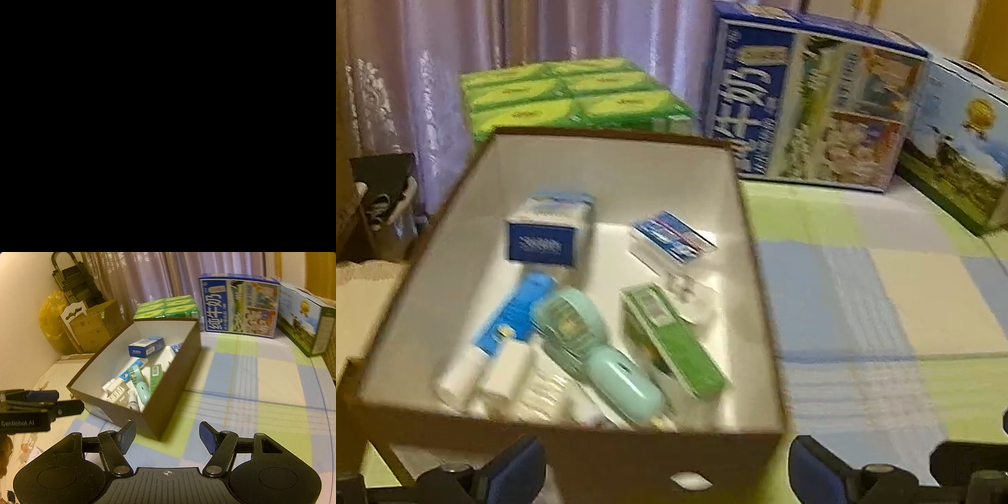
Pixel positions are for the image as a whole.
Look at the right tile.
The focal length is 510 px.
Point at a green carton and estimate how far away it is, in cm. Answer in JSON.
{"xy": [674, 339], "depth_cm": 37.6}
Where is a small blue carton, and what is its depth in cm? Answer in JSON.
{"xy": [547, 233], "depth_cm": 43.2}
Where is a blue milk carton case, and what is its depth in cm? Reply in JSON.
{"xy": [810, 97], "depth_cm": 57.4}
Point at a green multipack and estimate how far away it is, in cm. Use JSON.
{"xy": [576, 89], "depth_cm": 60.7}
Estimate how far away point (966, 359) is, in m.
0.47
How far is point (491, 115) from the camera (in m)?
0.54
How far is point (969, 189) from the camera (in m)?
0.62
